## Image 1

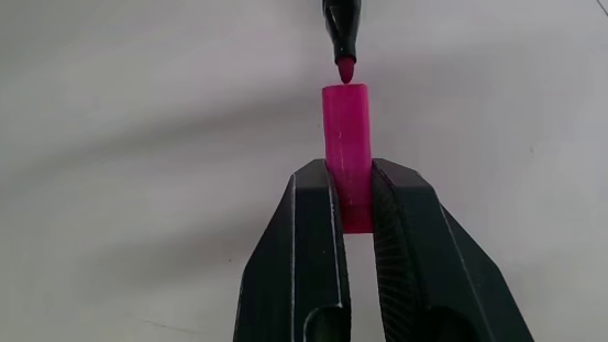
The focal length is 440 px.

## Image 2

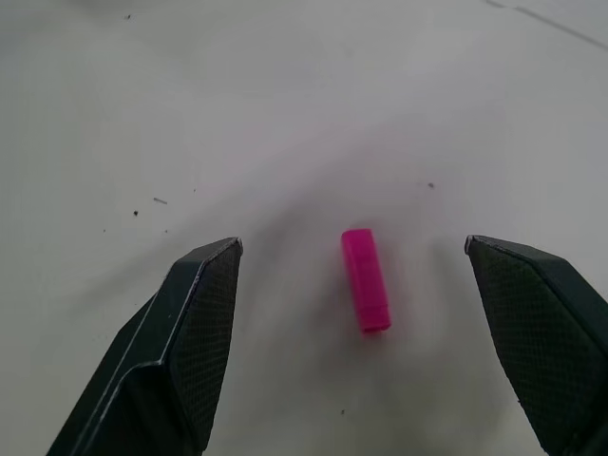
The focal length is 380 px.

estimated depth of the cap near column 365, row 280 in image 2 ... 11.7 cm
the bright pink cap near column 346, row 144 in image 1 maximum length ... 3.3 cm
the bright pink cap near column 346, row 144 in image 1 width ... 1.0 cm
